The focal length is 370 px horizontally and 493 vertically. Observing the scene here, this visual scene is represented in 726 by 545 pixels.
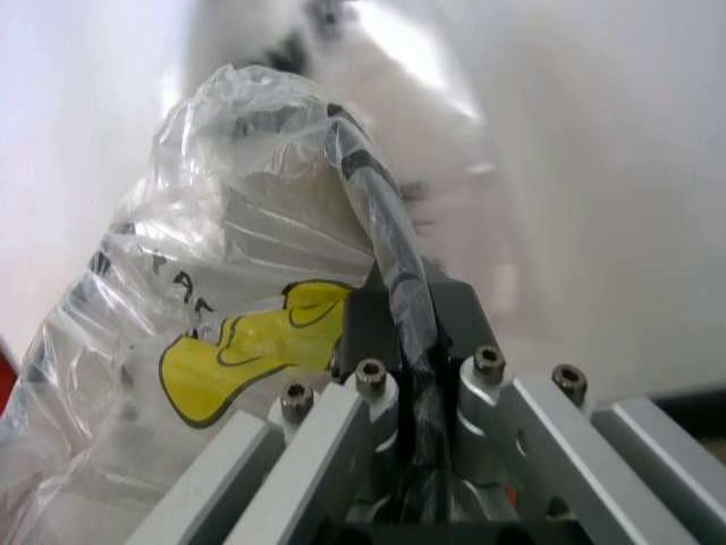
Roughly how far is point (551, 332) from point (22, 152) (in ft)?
2.444

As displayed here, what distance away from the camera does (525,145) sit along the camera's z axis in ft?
1.147

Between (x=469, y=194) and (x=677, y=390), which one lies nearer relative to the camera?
(x=469, y=194)

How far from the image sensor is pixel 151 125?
46.1 centimetres

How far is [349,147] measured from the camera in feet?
0.409

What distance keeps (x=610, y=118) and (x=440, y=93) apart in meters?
0.168

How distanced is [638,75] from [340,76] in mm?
254

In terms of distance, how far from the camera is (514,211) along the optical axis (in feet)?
1.216

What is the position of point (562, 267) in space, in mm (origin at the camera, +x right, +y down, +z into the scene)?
(208, -6, 375)

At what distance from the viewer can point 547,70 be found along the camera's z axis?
0.326 metres

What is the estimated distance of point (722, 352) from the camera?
1.179ft

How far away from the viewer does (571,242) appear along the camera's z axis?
365 millimetres

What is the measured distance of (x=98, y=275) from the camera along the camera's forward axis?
176 millimetres

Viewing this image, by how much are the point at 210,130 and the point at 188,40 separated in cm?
22.8

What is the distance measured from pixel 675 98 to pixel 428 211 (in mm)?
220

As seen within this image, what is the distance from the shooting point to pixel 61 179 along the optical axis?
533 mm

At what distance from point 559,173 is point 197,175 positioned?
0.326 m

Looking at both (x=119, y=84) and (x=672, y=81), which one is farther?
(x=119, y=84)

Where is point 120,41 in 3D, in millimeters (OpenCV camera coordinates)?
(-286, -210, 436)

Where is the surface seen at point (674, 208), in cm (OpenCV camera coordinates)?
(28.8, -4.6, 33.2)

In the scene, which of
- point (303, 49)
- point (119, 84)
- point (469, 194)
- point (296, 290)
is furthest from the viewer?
point (119, 84)

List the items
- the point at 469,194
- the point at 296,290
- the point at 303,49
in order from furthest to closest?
the point at 303,49 > the point at 469,194 > the point at 296,290

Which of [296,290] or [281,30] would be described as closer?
[296,290]
